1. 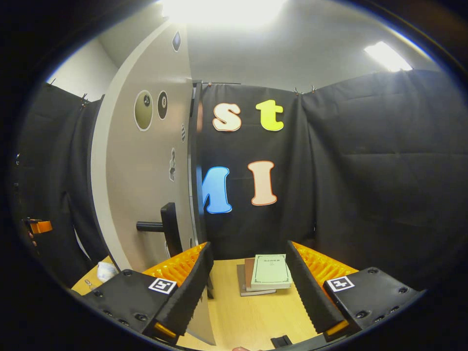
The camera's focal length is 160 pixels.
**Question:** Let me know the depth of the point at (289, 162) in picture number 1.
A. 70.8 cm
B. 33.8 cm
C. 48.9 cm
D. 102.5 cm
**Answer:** D

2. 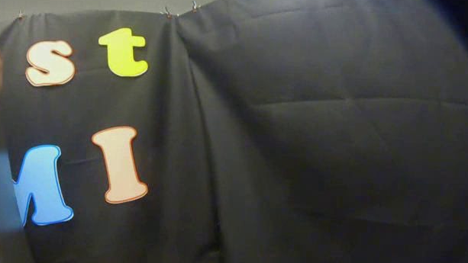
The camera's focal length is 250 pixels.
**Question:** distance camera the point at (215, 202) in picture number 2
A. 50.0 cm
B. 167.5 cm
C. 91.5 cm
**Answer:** C

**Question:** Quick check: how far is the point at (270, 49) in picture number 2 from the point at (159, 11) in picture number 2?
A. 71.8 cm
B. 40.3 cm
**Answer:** A

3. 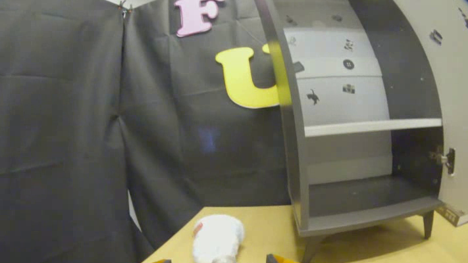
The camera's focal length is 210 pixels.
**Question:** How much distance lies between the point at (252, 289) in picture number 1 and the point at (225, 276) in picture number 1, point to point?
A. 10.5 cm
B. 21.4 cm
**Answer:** B

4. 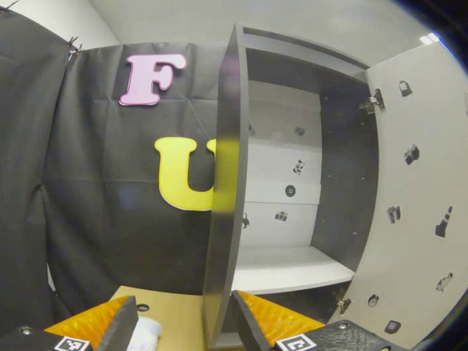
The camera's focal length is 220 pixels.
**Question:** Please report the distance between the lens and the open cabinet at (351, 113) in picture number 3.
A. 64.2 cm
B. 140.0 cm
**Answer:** A

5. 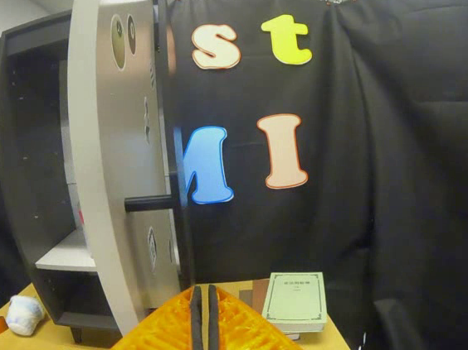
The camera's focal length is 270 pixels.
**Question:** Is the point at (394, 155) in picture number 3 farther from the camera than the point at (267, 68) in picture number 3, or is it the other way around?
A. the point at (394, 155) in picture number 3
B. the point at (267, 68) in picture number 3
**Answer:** B

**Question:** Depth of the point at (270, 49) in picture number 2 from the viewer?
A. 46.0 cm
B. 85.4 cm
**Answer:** B

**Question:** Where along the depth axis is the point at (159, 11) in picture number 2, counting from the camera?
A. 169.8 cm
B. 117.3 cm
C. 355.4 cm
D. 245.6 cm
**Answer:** B

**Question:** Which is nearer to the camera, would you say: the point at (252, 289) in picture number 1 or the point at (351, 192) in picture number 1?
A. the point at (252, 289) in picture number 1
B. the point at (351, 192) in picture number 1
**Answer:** A

